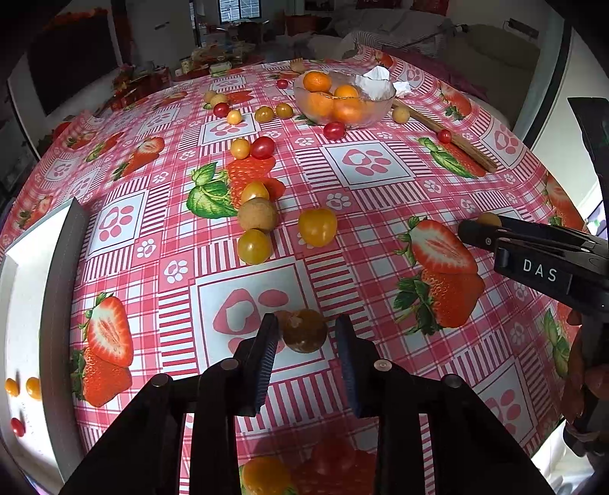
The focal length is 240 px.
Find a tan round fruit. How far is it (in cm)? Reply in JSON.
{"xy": [257, 213], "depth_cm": 14.3}
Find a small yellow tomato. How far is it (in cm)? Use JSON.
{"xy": [316, 222], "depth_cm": 13.9}
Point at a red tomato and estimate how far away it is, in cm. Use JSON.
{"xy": [263, 148], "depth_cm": 19.5}
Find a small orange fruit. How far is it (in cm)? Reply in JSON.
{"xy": [316, 81], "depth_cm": 22.6}
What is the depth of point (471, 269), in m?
0.146
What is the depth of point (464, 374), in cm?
10.8
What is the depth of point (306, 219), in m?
0.140
